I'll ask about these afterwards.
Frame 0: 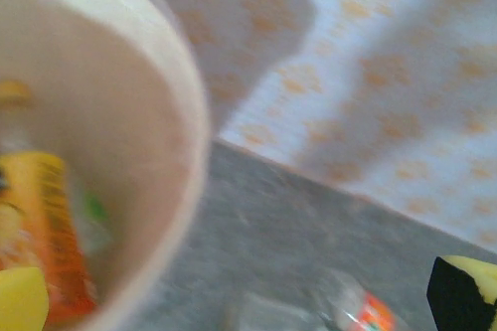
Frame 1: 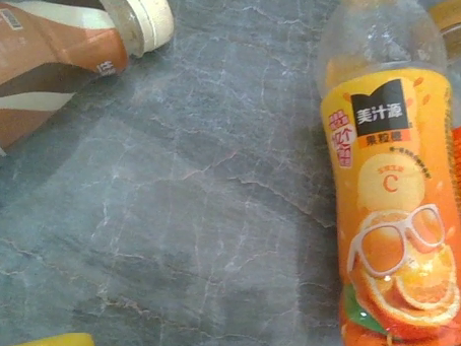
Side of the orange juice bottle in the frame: right.
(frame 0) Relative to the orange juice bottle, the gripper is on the right.
